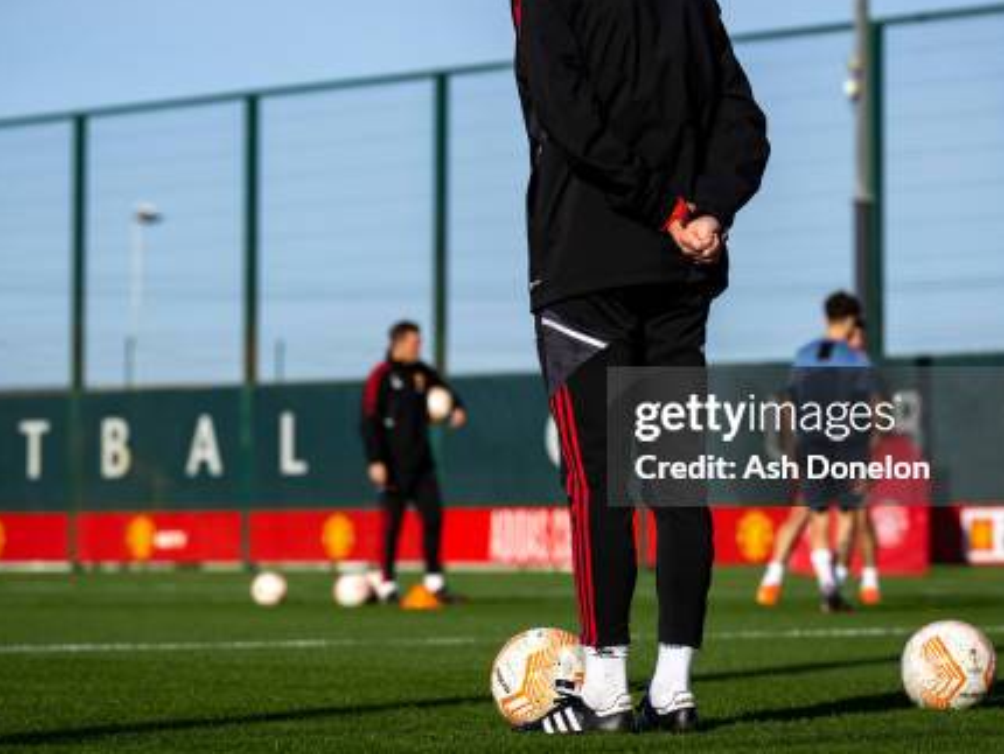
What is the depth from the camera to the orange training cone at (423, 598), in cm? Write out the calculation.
Edges: (399, 600), (441, 600)
Real span parallel to the image plane: about 27.8 cm
Apparent span = 441 - 399 = 42 px
Focal length: about 2450 px
Depth = focal length * real span / apparent span = 2450 * 27.8 / 42 = 1621.7 cm
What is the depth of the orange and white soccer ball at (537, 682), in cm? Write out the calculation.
Edges: (537, 626), (536, 722)
Real span parallel to the image plane: about 24.7 cm
Apparent span = sqrt((537 - 536)^2 + (722 - 626)^2) = 96 px
Depth = focal length * real span / apparent span = 2450 * 24.7 / 96 = 630.4 cm
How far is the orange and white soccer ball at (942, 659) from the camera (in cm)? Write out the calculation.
Edges: (899, 664), (996, 664)
Real span parallel to the image plane: about 28.2 cm
Apparent span = 996 - 899 = 97 px
Depth = focal length * real span / apparent span = 2450 * 28.2 / 97 = 712.3 cm
